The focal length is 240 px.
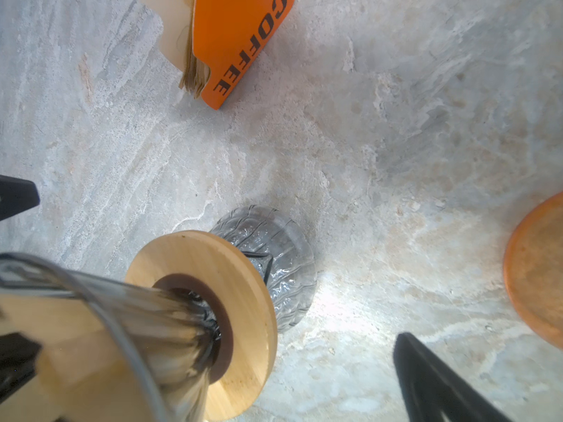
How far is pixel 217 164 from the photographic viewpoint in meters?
0.243

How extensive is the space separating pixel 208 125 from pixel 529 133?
0.847 ft

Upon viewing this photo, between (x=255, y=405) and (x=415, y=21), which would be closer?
(x=415, y=21)

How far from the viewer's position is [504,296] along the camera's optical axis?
0.552 feet

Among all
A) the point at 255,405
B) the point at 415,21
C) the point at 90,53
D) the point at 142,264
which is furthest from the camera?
the point at 90,53

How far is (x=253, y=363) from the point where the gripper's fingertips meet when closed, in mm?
34

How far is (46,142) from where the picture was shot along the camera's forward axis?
0.338 meters

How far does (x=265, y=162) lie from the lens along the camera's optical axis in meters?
0.225

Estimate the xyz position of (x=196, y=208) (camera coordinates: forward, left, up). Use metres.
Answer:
(0.257, 0.092, 0.003)

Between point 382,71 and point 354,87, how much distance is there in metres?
0.022

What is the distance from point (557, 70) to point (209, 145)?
26.9cm

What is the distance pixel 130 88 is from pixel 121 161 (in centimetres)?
8.0

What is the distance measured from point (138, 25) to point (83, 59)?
0.097 metres

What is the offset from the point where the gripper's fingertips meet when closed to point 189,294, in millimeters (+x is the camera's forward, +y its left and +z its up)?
(36, 51, 8)

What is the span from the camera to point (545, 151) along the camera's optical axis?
0.154 metres

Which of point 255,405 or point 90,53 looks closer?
point 255,405

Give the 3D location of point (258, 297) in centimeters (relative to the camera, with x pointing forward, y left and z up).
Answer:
(11.4, 1.1, -3.9)

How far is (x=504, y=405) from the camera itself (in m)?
0.174

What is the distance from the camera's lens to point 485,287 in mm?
172

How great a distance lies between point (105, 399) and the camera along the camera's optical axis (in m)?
0.063

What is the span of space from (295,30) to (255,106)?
0.068 meters

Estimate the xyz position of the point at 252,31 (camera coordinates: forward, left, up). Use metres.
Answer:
(0.185, 0.022, 0.131)

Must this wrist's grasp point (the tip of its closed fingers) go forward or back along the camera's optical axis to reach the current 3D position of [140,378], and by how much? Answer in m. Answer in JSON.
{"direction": "back", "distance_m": 0.026}

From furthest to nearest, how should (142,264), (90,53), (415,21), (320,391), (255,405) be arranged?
1. (90,53)
2. (255,405)
3. (320,391)
4. (415,21)
5. (142,264)

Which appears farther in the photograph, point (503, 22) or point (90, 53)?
point (90, 53)

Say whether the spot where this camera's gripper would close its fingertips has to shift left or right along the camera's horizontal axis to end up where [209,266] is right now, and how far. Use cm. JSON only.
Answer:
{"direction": "left", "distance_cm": 3.7}

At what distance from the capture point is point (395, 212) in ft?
0.620
